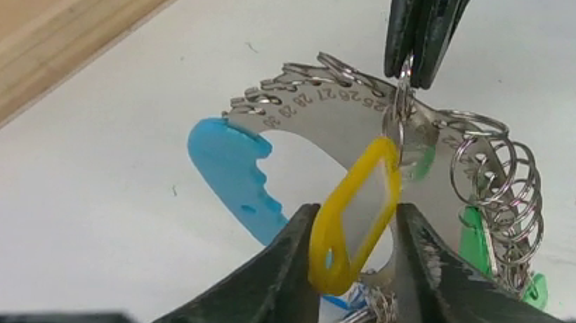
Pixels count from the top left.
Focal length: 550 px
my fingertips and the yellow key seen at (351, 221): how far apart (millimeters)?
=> About 24mm
